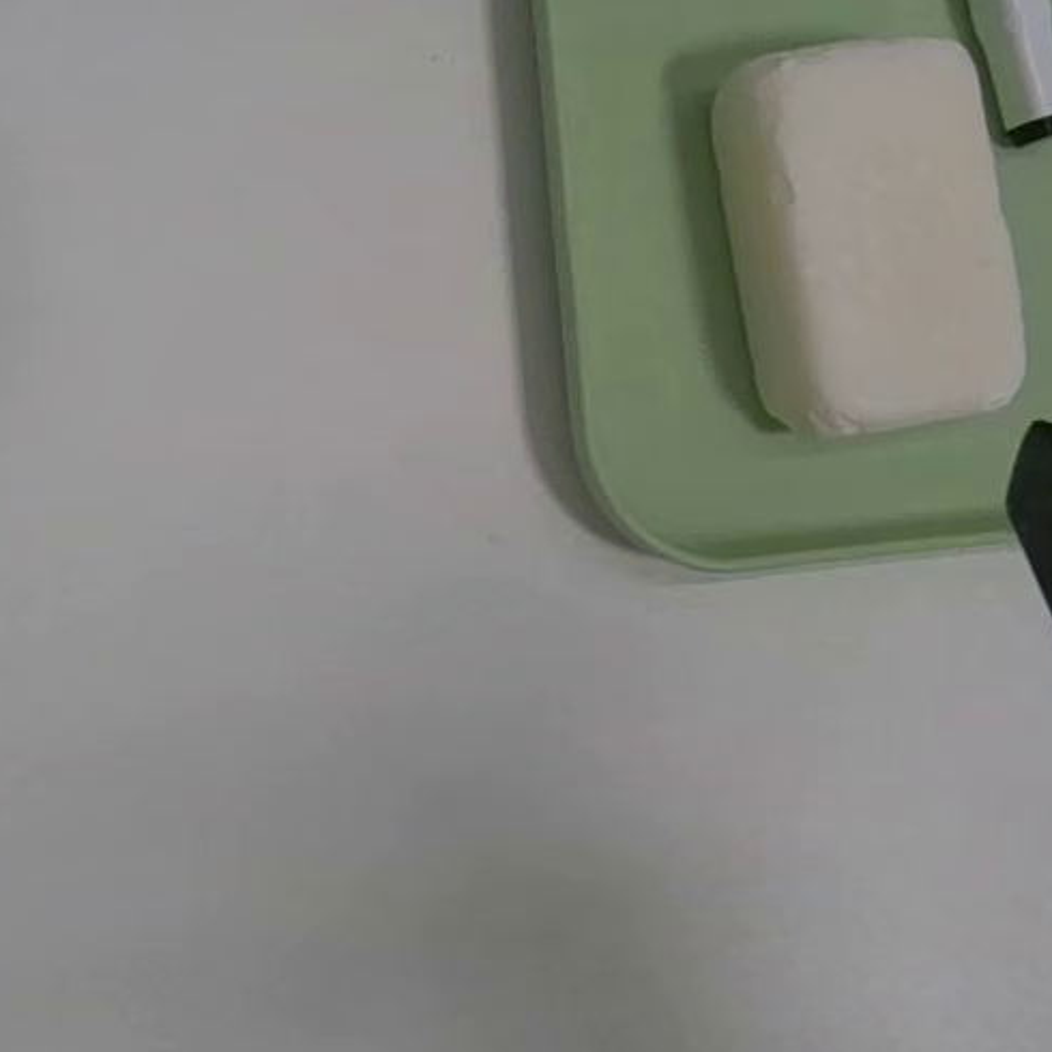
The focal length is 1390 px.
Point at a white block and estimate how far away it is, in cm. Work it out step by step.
Pixel: (870, 237)
Edge pixels: (833, 41), (903, 427)
Size in pixels = sqrt((903 - 833)^2 + (427 - 41)^2) = 392 px
Real size ≈ 8.6 cm
Distance from the camera = focal length * real size / size in pixels = 1390 * 8.6 / 392 = 30.5 cm
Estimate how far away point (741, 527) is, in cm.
31.8
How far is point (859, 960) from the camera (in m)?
0.325
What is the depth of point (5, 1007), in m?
0.271
